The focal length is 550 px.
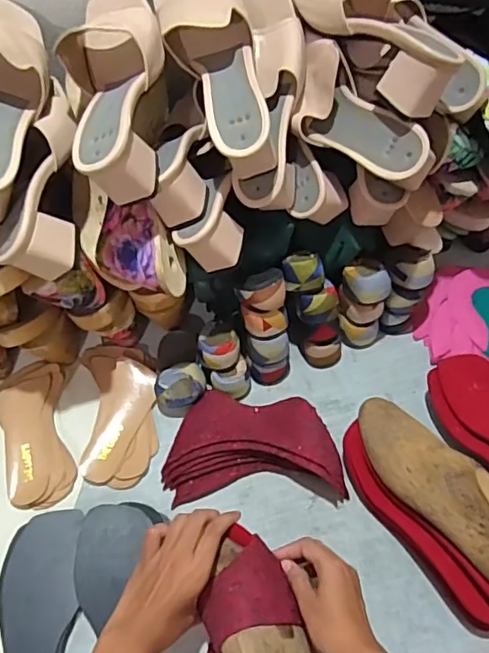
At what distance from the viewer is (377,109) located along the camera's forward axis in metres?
0.548

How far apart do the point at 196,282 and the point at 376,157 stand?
0.830 feet

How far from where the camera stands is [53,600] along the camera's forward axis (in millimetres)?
560

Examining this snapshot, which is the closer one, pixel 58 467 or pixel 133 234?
pixel 133 234

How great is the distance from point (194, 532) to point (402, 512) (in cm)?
22.7

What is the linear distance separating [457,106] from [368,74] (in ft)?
0.344

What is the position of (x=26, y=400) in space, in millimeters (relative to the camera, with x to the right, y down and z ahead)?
(-271, 92, 682)

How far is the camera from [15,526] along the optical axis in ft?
1.990

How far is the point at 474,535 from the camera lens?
20.36 inches

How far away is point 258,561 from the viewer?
0.517 m

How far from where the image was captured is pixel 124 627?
44.4 centimetres

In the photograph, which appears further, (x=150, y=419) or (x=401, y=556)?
(x=150, y=419)

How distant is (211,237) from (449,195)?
0.296 metres

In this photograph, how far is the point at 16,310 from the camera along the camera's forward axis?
24.54 inches

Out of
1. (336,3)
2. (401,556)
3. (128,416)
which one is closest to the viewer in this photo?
(336,3)

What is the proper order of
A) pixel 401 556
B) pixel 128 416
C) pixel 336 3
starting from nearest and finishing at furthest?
pixel 336 3 → pixel 401 556 → pixel 128 416

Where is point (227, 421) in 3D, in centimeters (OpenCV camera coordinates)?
(-2.0, 11.3, 64.9)

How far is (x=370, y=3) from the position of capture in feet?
1.920

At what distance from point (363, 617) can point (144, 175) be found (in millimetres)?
433

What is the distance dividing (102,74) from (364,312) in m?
0.402

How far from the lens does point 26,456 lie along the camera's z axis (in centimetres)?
64.9

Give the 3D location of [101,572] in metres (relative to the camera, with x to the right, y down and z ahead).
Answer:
(-0.153, 0.263, 0.585)

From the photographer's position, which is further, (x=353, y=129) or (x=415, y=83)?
(x=353, y=129)
